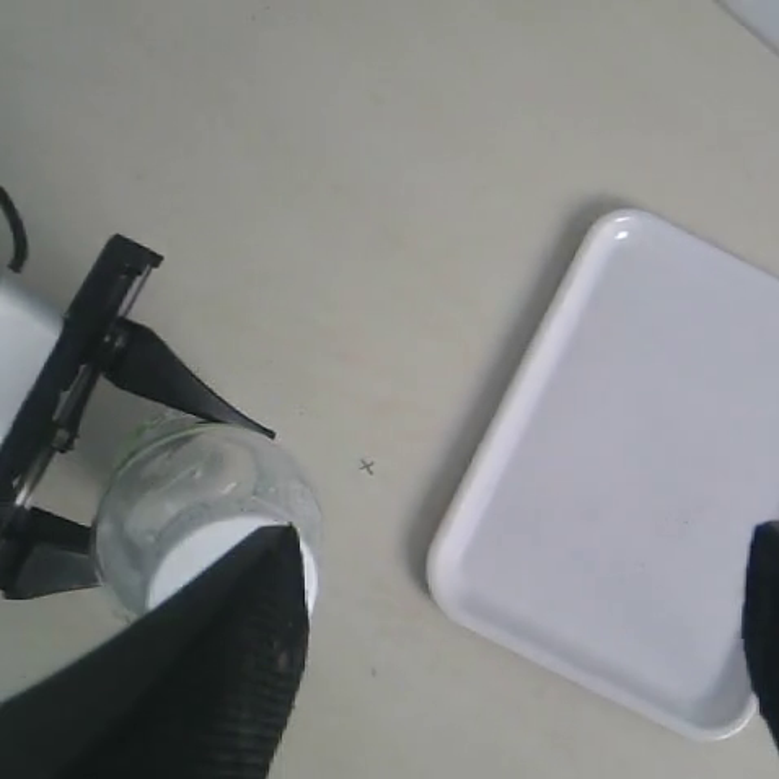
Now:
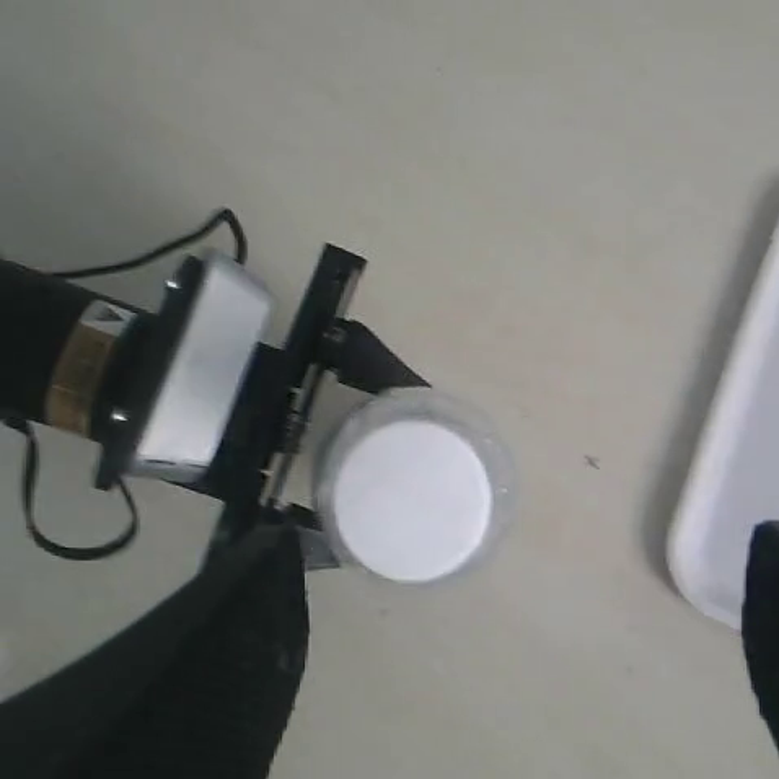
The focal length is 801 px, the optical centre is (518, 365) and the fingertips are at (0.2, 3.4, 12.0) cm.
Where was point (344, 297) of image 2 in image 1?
[130, 295]
